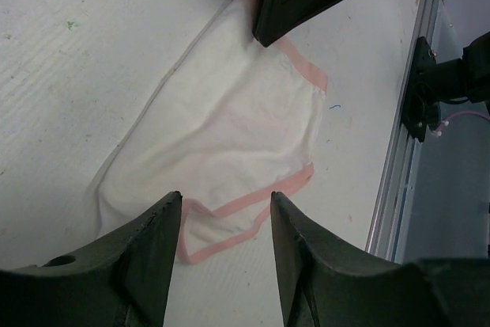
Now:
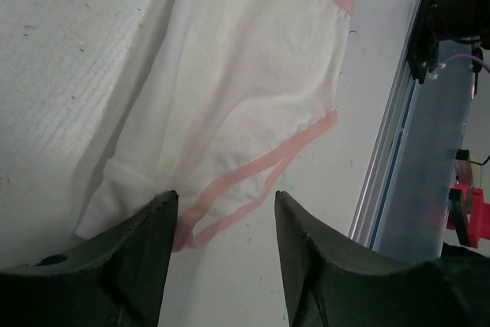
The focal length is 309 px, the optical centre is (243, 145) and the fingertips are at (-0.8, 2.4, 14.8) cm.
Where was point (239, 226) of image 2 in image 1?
[231, 253]
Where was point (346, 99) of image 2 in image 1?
[335, 160]
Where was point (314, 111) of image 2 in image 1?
[293, 165]
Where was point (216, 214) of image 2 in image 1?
[207, 240]
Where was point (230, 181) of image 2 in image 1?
[218, 215]
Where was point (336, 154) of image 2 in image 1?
[330, 208]
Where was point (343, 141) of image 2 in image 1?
[337, 196]
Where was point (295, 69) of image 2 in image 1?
[271, 131]
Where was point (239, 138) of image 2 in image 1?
[224, 182]
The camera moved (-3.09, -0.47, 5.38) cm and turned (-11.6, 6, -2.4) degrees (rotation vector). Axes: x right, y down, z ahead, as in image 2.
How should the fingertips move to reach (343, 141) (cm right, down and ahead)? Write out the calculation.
Same point in image 1: (337, 196)
Lens distortion: small
With the camera's turn undone = (337, 196) rotated by (11.6, -6, 2.4) degrees = (301, 136)
Shift in x = 301 - 343 = -42 px
Pixels from centre = 301 - 243 = 58 px
Depth = (focal length * move right - pixels from centre * move ahead) / shift = (309 * (-3.09) - 58 * 5.38) / (-42) = (-954.81 - 312.04) / (-42) = -1266.85 / (-42) = 30.2 cm
Right of the camera = (x - centre x) * depth / focal length = (343 - 243) * 30.2 / 309 = 9.8 cm
Down from the camera = (y - centre y) * depth / focal length = (141 - 145) * 30.2 / 309 = -0.4 cm
From the fingertips = (right, down, depth) - fingertips = (9.8, -0.4, 30.2) - (-0.8, 2.4, 14.8) = (10.6, -2.8, 15.4) cm
Between the fingers? no
